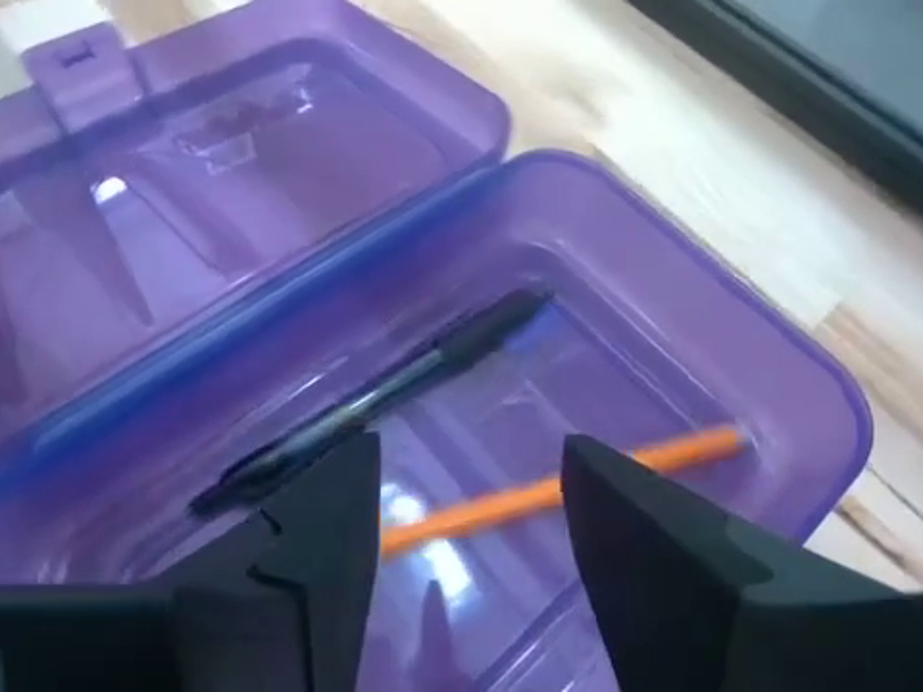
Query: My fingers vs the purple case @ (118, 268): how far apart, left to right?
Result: Should be 11.4 cm to the left.
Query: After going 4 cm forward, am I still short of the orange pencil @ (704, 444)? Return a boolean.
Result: true
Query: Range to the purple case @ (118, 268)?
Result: Looks like 21.6 cm.
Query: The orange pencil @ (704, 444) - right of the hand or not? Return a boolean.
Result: true
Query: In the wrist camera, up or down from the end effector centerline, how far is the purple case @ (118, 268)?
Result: That's 0.7 cm up, gripper frame.
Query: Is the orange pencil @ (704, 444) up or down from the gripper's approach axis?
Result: Move the gripper down.
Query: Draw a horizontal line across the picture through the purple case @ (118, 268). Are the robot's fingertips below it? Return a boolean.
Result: True.
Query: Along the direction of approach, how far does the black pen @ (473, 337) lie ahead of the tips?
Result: Roughly 10.5 cm ahead of the tips.
